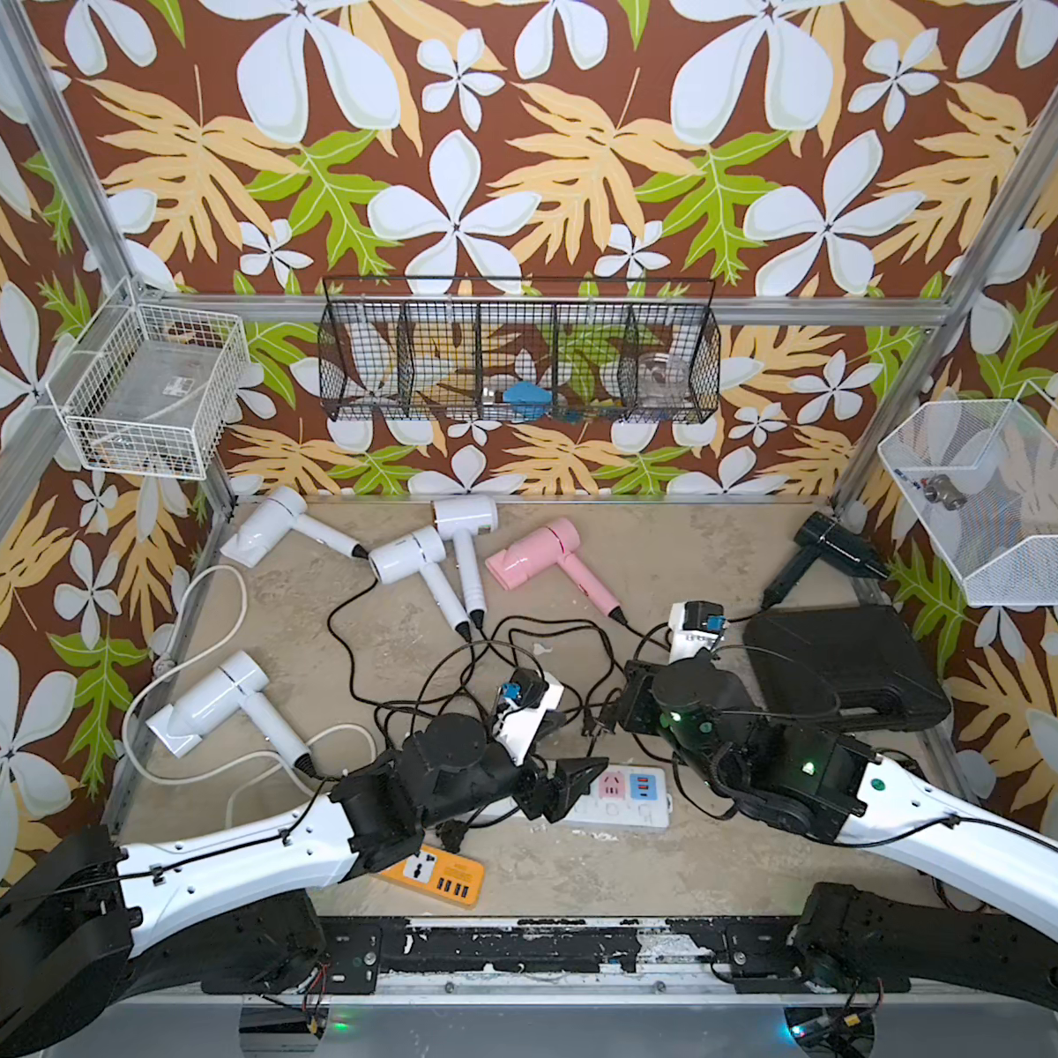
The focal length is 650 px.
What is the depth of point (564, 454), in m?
1.189
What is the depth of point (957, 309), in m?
0.940
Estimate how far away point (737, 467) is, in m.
1.215
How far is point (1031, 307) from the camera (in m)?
0.828
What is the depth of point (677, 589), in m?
1.104
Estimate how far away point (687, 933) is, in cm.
77.9
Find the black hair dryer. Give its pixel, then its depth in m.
(822, 534), 1.110 m
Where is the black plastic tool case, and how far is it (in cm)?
(840, 671), 93.1 cm
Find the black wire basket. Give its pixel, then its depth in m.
(581, 351), 0.995 m
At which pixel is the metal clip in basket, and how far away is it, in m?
(940, 488), 0.874 m
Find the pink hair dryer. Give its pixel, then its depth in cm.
(551, 546), 109.4 cm
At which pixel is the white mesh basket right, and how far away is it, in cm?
(1019, 505), 83.2 cm
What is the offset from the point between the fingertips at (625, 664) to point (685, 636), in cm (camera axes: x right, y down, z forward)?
4.3, -4.3, -9.2
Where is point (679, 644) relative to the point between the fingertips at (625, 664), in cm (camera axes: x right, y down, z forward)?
3.5, -3.5, -9.9
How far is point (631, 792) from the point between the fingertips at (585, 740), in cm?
18.3
